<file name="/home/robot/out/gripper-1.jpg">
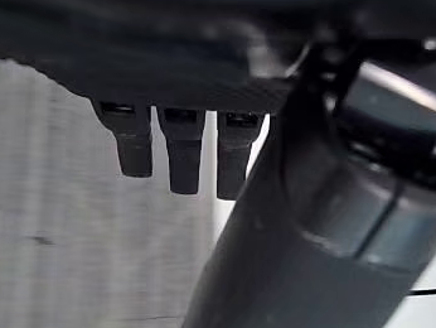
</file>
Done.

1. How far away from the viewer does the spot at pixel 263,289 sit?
64 millimeters
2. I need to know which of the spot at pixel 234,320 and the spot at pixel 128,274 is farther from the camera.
the spot at pixel 128,274
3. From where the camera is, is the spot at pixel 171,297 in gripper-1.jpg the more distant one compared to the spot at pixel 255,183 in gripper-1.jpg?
yes
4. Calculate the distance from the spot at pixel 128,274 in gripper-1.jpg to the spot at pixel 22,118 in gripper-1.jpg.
290 millimeters
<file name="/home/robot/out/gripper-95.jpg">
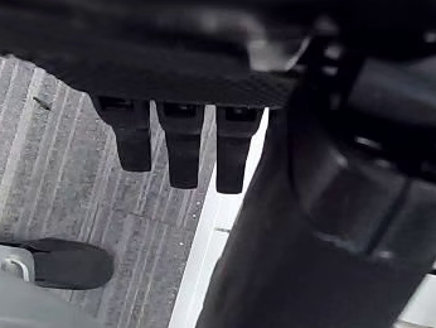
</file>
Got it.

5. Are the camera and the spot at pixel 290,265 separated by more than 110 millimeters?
no
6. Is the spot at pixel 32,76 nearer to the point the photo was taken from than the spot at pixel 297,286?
no
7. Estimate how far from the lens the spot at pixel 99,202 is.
620 millimeters
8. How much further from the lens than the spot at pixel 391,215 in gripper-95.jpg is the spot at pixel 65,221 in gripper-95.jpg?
554 millimeters
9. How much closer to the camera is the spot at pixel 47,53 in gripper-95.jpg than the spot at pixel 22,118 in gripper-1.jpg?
558 millimeters
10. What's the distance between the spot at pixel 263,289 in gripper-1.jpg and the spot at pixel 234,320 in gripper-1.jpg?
11 millimeters
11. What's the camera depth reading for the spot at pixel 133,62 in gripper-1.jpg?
65 millimeters
